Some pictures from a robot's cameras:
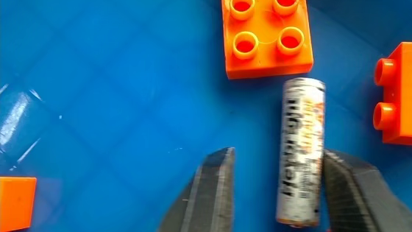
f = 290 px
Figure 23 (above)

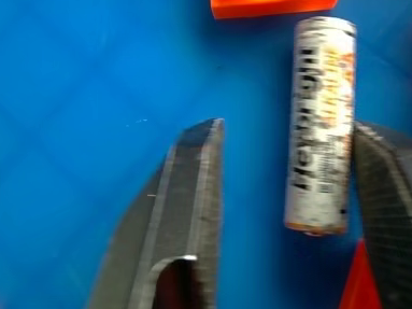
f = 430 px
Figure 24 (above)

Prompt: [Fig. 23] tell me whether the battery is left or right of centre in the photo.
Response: right

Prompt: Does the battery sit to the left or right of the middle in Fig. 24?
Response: right

